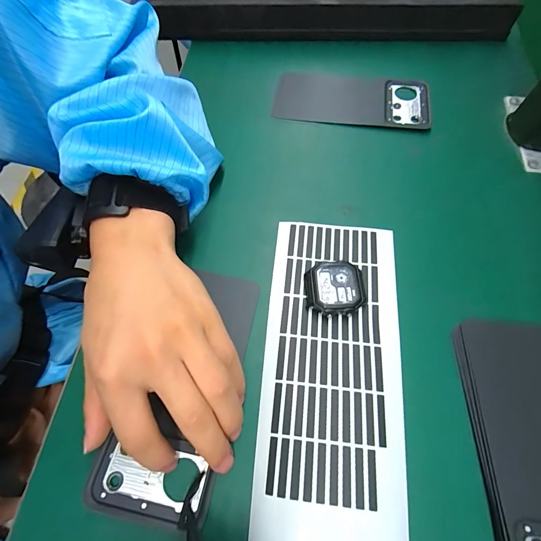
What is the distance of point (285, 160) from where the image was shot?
305 mm

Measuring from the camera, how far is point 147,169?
200mm

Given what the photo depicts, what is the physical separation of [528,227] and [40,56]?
38.3 centimetres

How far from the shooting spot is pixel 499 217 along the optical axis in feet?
0.869

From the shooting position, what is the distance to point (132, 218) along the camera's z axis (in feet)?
0.667

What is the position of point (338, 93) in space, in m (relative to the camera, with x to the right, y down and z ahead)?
(0.070, -0.183, 0.320)

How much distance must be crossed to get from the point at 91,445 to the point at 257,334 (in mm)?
120

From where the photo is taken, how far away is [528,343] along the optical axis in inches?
8.29

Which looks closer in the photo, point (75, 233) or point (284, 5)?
point (75, 233)

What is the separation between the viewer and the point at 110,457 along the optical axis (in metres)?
0.191

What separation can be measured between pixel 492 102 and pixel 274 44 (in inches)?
9.82

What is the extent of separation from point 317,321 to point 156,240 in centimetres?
12.5

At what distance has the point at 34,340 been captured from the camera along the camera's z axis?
31.5 cm

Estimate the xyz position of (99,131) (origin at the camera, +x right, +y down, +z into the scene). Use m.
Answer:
(-0.114, -0.093, 0.206)

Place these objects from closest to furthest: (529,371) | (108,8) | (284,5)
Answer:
(529,371), (108,8), (284,5)

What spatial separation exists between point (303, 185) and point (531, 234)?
0.195m

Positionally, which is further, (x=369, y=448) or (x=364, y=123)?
(x=364, y=123)

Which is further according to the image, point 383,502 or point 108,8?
point 108,8

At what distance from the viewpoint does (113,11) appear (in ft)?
0.771

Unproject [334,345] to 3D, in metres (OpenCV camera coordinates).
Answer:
(0.045, 0.053, 0.218)

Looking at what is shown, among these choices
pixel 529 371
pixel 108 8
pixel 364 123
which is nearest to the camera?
pixel 529 371

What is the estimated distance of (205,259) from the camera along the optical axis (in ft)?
0.822

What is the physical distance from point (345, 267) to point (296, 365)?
0.080m
